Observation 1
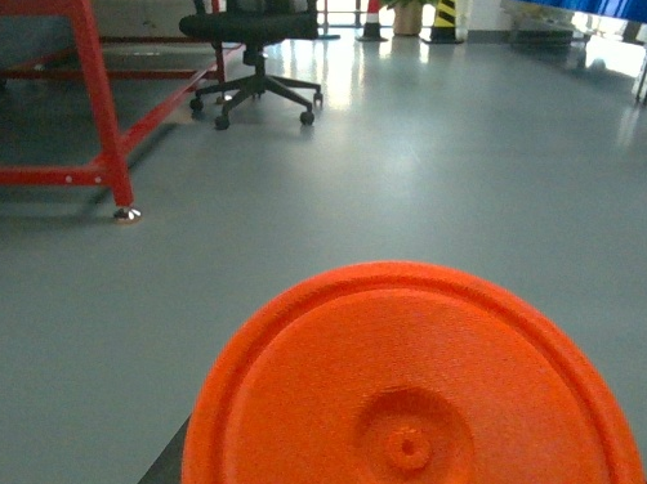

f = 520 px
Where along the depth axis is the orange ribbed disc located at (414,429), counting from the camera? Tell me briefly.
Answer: It's roughly 6 centimeters from the lens.
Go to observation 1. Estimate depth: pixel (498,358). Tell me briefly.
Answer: About 6 centimeters from the camera.
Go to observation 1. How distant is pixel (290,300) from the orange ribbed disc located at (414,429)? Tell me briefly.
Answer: About 2 centimeters, straight-line.
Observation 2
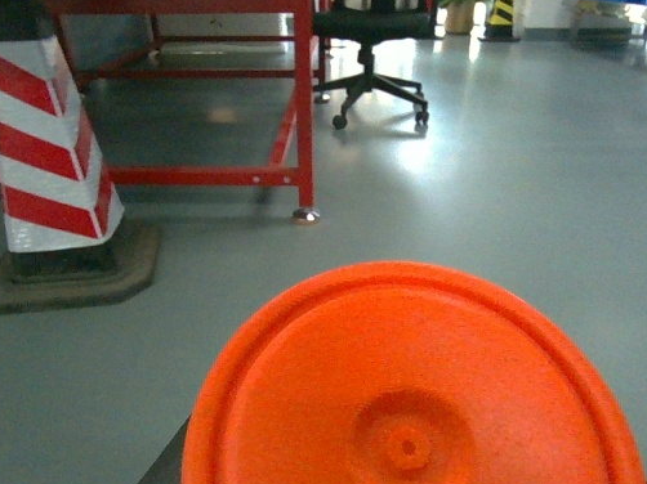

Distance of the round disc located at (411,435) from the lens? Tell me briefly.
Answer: Roughly 7 centimeters.
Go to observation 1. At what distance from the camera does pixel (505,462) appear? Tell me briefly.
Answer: Looks like 6 centimeters.
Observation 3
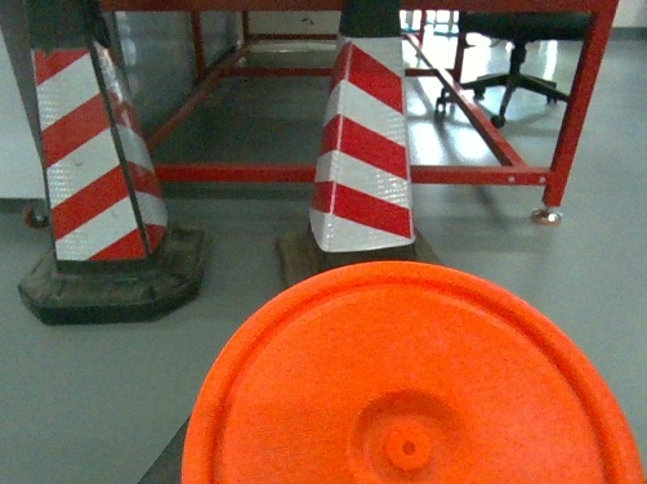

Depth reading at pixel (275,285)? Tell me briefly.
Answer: 118 centimeters, roughly.
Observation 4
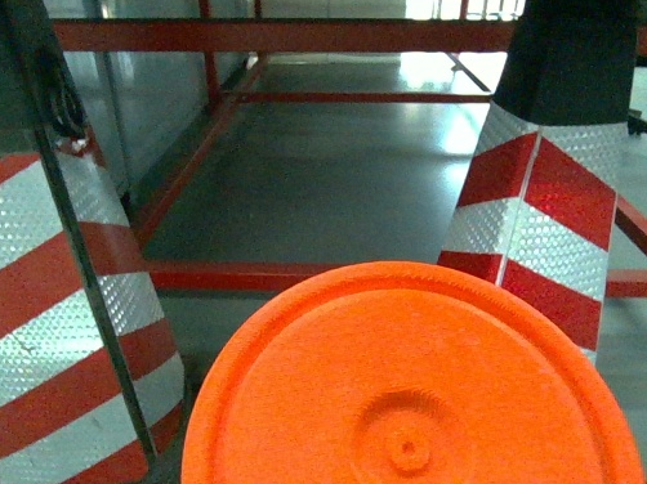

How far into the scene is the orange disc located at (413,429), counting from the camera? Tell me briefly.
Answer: About 6 centimeters.
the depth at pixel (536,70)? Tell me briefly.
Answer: 51 centimeters, roughly.
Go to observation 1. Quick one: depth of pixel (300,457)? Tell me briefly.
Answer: Maybe 6 centimeters.
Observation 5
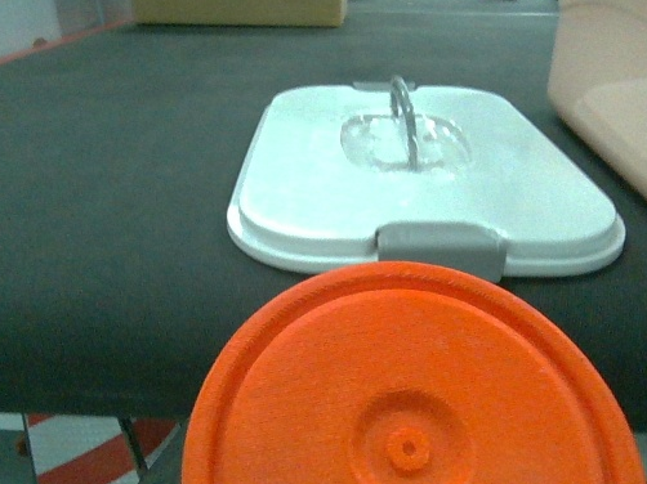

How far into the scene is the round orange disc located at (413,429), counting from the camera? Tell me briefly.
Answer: Close to 6 centimeters.
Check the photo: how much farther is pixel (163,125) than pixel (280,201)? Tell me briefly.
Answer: Pixel (163,125) is farther by 19 centimeters.
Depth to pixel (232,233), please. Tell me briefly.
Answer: Maybe 31 centimeters.
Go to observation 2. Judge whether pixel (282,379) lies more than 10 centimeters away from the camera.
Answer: no
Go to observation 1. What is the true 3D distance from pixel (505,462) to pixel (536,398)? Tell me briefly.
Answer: Just about 1 centimeter.
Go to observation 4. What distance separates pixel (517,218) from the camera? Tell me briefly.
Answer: That's 54 centimeters.
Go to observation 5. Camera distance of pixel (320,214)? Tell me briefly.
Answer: The camera is 31 centimeters from pixel (320,214).
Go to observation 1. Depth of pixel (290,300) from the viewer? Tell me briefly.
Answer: Around 7 centimeters.
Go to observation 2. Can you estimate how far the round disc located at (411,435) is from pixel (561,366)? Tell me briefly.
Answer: Approximately 2 centimeters.
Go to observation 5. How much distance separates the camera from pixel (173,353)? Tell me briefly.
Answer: Approximately 25 centimeters.
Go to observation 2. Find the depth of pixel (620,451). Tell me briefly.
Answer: About 6 centimeters from the camera.
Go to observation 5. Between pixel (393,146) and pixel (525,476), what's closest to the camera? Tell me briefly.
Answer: Pixel (525,476) is in front.
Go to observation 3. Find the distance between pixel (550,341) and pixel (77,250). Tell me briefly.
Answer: It's about 112 centimeters.
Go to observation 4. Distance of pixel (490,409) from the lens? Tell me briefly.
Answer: 6 centimeters or so.
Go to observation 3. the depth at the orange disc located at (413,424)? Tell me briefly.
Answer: I'd say 7 centimeters.
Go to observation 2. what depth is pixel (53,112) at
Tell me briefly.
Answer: About 104 centimeters.
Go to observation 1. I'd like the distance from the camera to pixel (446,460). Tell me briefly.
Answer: 6 centimeters or so.
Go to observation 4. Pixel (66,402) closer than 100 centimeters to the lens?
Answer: yes
